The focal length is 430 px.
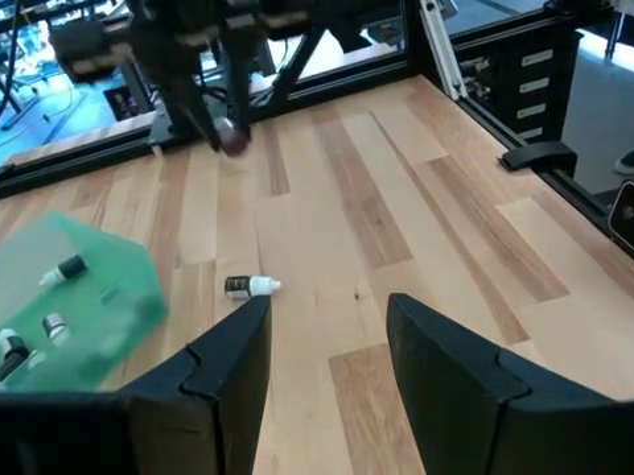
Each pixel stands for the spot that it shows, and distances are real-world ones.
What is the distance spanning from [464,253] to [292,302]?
5.82 inches

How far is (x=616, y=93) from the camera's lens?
211.3 centimetres

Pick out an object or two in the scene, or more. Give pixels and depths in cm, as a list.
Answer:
- white cap (252, 285): 36.4 cm

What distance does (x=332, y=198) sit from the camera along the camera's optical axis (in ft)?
1.506

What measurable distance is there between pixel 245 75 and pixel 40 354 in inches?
9.47

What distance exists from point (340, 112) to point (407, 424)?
456 millimetres

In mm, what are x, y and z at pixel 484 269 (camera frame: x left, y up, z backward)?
(-131, -25, -343)

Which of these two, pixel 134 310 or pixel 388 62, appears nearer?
pixel 134 310

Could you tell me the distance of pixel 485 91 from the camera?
0.687 meters

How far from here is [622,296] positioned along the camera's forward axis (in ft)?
0.985

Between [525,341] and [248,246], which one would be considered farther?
[248,246]

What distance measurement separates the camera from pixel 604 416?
1.69 inches

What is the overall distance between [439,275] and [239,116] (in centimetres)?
19.7

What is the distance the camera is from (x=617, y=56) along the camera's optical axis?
239.5cm

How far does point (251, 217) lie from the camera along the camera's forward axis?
18.32 inches

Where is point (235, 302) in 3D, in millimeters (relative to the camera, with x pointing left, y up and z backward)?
(72, -57, -373)

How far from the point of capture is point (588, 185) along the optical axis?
166.3 cm

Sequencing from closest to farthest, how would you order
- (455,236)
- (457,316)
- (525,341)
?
(525,341) → (457,316) → (455,236)
